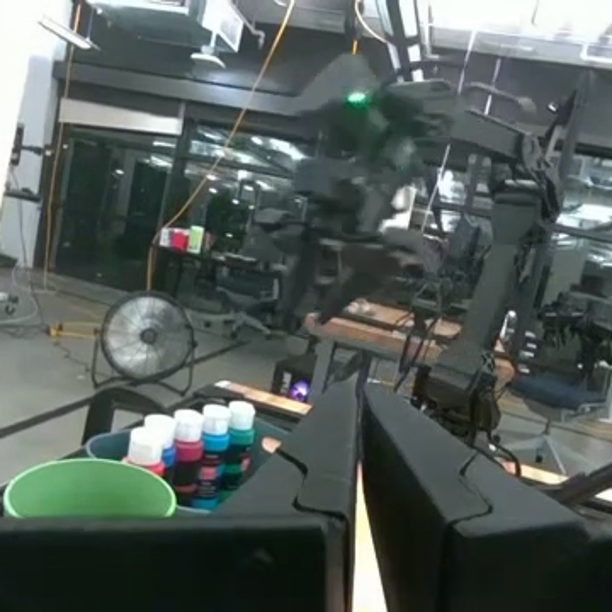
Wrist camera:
tip-to-small red-bodied bottle near <147, 444> offset: 0.15 m left / 0.20 m down / 0.28 m forward.
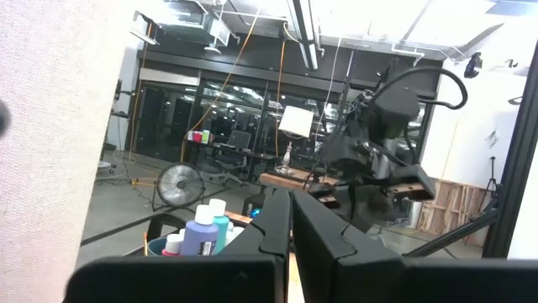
tip-to-blue labelled bottle near <200, 228> offset: 0.12 m left / 0.18 m down / 0.24 m forward.
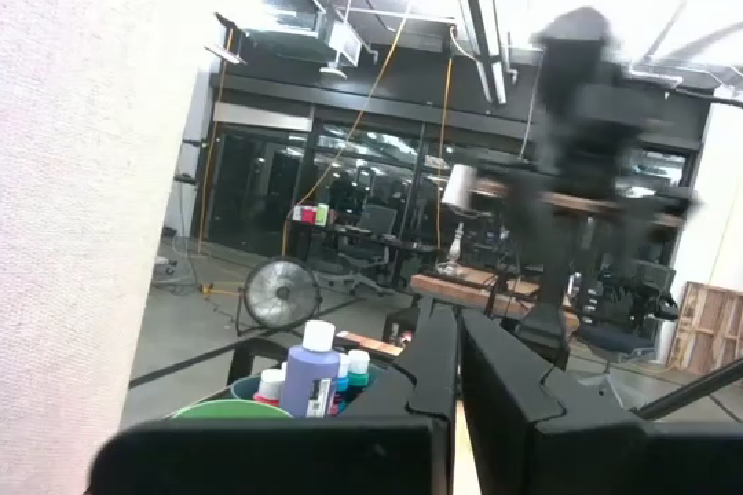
tip-to-bottle near <314, 359> offset: 0.13 m left / 0.22 m down / 0.32 m forward.
